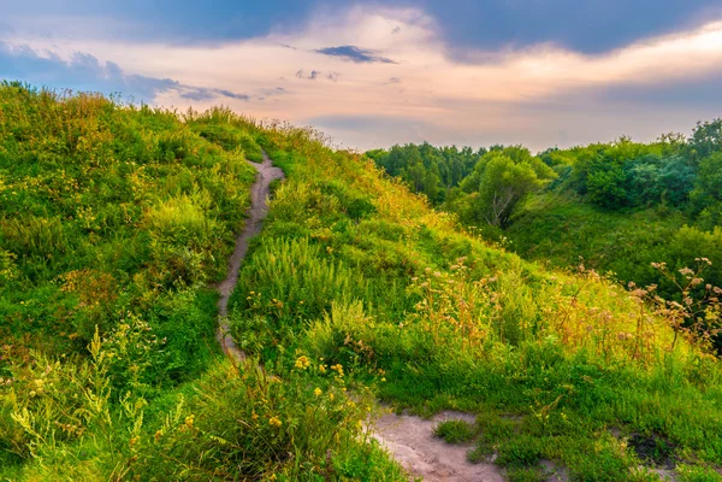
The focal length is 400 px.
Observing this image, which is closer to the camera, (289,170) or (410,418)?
(410,418)

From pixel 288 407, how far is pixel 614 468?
9.64 ft

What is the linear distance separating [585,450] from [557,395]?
37.5 inches

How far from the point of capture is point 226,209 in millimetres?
11406

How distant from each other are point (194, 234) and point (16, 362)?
167 inches

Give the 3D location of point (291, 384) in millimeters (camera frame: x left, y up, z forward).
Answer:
(685, -1423, 3990)

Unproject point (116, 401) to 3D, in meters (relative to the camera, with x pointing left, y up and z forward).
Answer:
(3.43, -2.25, 5.66)

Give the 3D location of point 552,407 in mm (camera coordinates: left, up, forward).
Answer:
(-2171, -1886, 4562)

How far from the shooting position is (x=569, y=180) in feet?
138

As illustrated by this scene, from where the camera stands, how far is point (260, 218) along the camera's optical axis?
38.4 feet

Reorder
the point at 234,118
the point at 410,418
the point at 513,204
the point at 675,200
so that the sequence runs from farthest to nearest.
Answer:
the point at 513,204, the point at 675,200, the point at 234,118, the point at 410,418

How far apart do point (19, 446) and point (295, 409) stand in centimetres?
340

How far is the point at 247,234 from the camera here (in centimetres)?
1100

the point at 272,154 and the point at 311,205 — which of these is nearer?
the point at 311,205

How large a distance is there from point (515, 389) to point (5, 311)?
8.58m

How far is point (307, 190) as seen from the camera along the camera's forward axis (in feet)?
42.1

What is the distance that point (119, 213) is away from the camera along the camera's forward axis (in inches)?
404

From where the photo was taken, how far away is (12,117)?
41.6ft

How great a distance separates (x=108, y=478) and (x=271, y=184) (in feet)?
36.0

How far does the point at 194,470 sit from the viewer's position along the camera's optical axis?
3.38 metres

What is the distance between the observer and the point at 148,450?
349cm

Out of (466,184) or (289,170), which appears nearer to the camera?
(289,170)

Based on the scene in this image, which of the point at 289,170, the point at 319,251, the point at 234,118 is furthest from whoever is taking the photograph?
the point at 234,118
